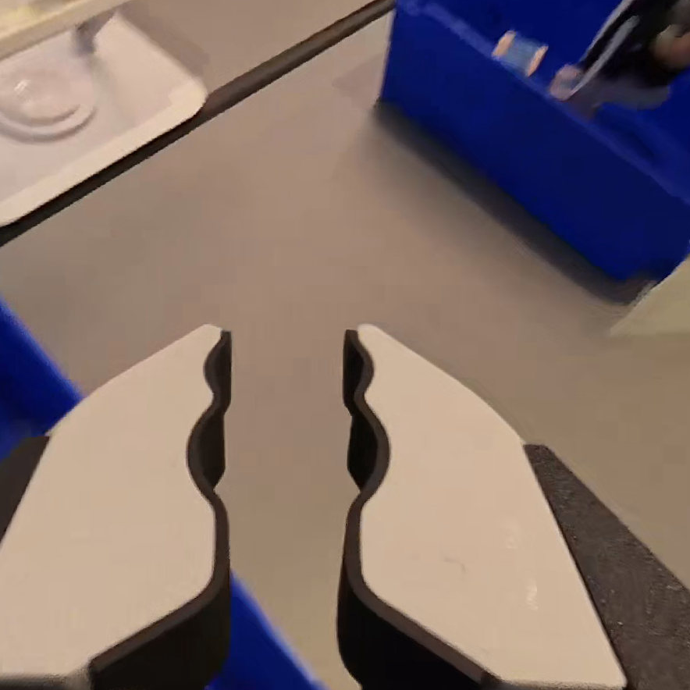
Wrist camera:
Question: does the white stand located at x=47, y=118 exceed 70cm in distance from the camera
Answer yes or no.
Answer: No

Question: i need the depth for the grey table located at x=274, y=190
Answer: 49.7cm

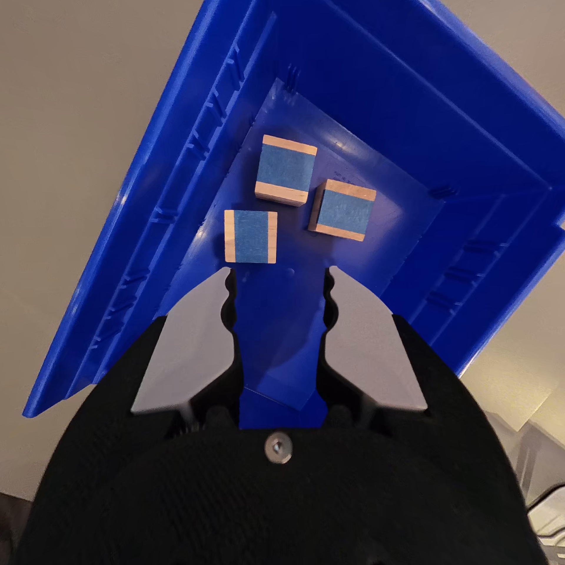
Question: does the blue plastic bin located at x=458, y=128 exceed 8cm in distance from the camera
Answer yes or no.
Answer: Yes

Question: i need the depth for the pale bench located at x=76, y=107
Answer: 18.6cm

